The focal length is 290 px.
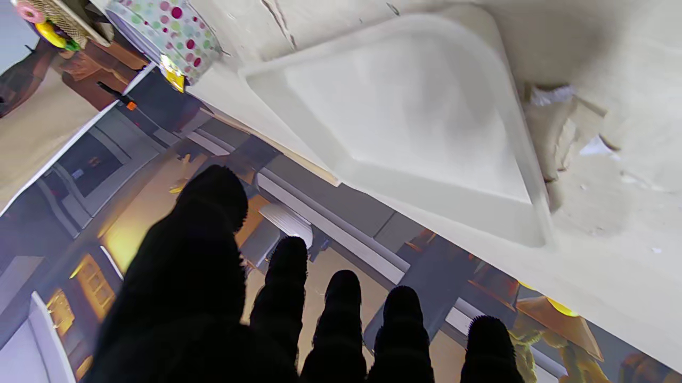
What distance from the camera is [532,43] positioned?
0.145 meters

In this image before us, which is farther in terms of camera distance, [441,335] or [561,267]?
[441,335]

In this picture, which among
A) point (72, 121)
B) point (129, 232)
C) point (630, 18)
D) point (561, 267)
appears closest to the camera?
point (630, 18)

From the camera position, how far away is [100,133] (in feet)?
3.058

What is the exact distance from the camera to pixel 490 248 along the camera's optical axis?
423 mm

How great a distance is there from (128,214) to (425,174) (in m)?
0.753

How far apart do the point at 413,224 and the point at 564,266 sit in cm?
23.8

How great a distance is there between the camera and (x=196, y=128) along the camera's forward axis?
31.85 inches

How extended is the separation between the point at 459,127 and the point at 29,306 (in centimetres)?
102.8

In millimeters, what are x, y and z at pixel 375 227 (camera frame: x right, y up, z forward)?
(86, -58, 543)

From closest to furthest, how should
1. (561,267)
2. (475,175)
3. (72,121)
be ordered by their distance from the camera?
1. (475,175)
2. (561,267)
3. (72,121)

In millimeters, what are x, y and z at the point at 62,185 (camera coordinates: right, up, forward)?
(-806, 33, 868)

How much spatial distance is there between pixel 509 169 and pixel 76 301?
0.903 m

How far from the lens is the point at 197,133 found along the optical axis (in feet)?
2.624

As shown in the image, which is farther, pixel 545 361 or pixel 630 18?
pixel 545 361

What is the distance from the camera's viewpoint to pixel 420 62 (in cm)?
20.0

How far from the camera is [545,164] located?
0.208 metres

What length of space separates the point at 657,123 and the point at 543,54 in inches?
2.51

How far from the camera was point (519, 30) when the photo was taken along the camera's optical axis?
143 millimetres

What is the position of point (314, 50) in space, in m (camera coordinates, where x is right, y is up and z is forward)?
(-0.010, 0.098, 0.195)

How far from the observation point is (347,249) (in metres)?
0.534

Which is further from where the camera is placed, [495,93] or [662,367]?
[662,367]

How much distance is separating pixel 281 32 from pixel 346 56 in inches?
3.22
